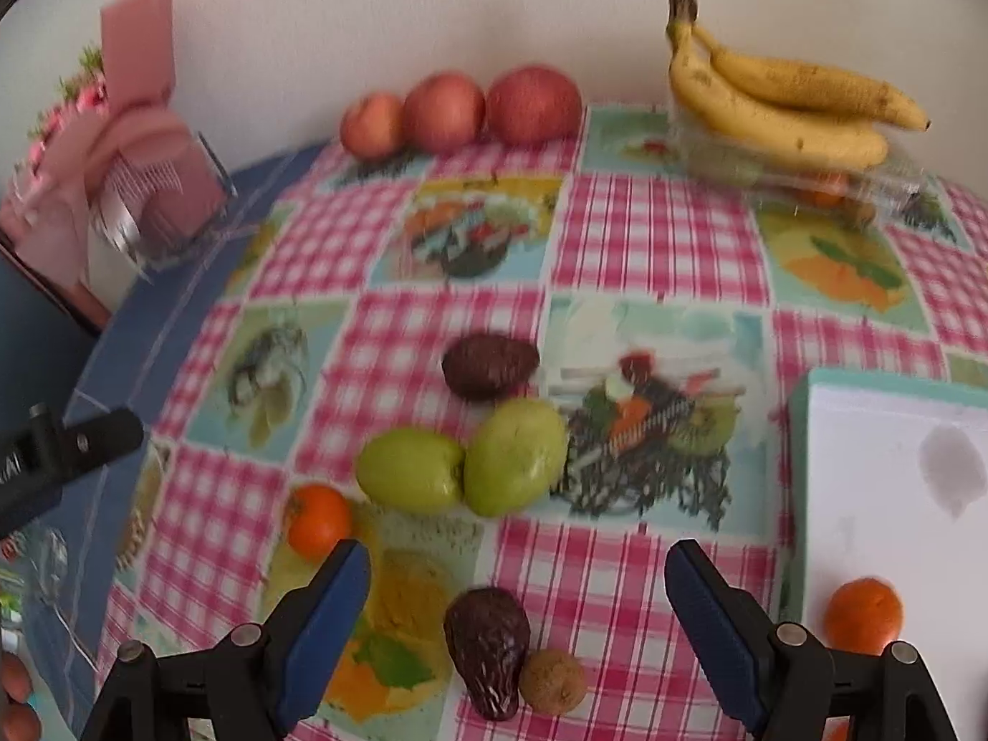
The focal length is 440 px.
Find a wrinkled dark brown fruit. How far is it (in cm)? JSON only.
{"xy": [482, 367], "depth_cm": 19.8}
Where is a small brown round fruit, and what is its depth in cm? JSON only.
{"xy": [554, 684], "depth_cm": 13.9}
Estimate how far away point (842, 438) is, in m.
0.167
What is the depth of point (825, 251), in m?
0.212
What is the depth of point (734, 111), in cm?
18.6
